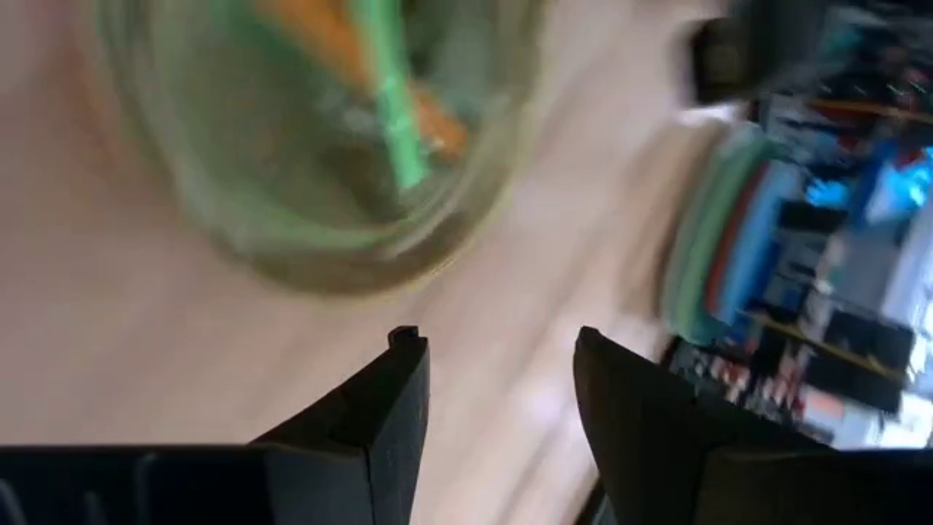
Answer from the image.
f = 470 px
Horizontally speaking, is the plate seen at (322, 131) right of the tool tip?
No

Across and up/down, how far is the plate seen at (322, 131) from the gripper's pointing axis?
Left by 0.055 meters / up by 0.043 meters

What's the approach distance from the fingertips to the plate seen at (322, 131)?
0.057 meters

